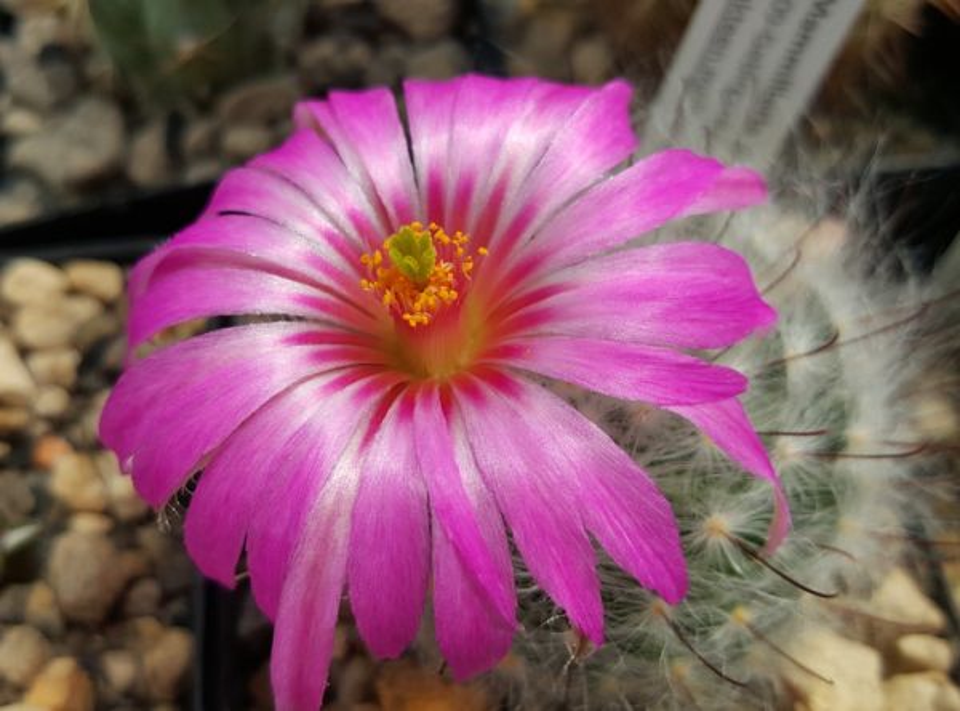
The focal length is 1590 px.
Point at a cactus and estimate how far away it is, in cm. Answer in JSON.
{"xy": [725, 516], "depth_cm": 11.3}
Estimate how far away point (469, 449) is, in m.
0.103
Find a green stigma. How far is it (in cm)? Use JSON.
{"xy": [413, 253], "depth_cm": 11.1}
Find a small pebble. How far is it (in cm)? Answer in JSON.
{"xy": [74, 144], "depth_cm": 18.6}
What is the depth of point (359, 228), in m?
0.120
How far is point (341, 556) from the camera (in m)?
0.101
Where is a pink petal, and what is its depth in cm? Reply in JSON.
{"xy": [208, 394], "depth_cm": 10.5}
